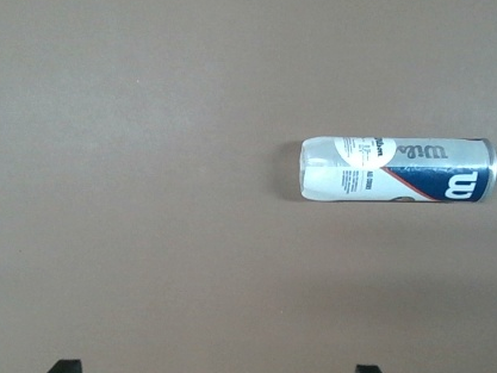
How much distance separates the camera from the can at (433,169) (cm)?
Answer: 51
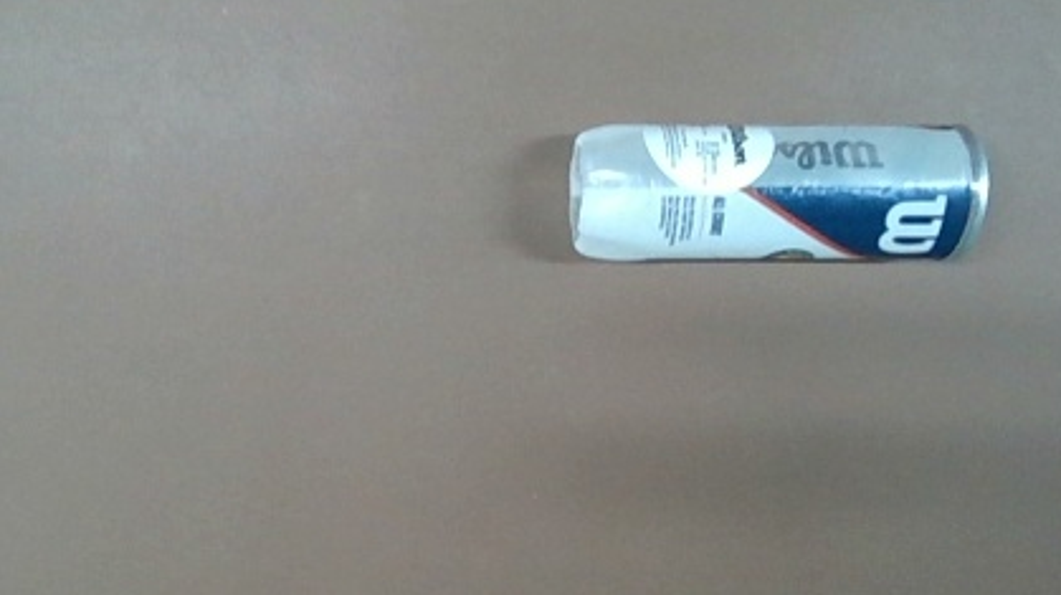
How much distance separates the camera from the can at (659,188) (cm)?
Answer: 52
